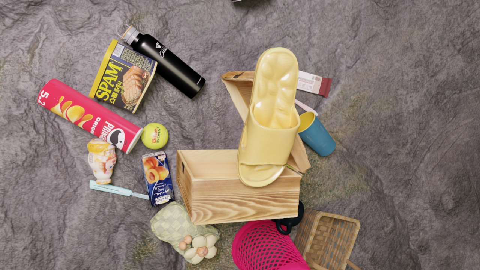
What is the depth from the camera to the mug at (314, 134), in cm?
96.6
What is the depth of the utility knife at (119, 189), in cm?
87.7
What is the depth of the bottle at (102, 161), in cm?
82.2
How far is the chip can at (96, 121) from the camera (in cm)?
77.7
